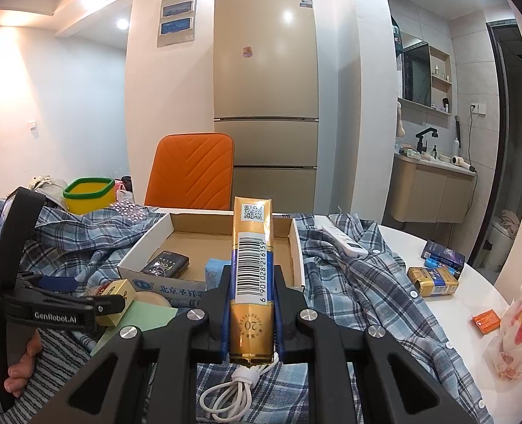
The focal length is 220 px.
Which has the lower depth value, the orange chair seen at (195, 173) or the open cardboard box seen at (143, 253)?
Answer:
open cardboard box
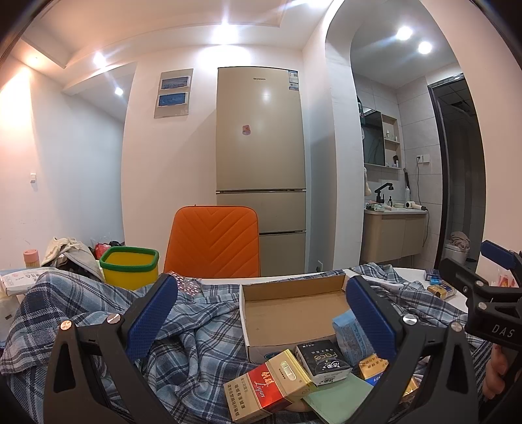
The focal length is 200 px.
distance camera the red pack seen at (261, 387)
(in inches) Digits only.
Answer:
5.7
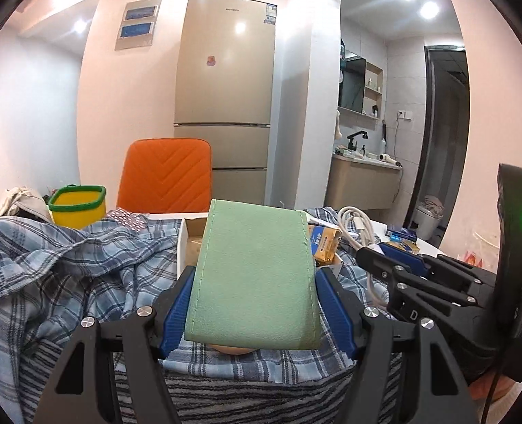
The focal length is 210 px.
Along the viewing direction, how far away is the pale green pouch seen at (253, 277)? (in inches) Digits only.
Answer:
4.4
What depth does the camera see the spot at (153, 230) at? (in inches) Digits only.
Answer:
15.9
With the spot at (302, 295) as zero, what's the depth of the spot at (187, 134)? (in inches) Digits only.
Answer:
34.5
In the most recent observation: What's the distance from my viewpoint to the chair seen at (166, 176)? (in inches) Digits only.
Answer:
25.8
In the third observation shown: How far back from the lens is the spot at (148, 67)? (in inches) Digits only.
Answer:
44.2
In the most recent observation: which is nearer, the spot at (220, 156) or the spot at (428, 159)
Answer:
spot at (220, 156)
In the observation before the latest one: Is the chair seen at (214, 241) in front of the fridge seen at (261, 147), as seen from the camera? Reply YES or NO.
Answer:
YES
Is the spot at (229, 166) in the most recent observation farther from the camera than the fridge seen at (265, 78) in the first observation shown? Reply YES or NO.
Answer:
YES
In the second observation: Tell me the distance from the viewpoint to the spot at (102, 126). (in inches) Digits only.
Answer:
88.3
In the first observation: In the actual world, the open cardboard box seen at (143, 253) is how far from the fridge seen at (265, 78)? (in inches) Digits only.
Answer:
38.2
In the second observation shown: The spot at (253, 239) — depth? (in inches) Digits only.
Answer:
26.4
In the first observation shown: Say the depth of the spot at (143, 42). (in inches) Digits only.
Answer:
49.0
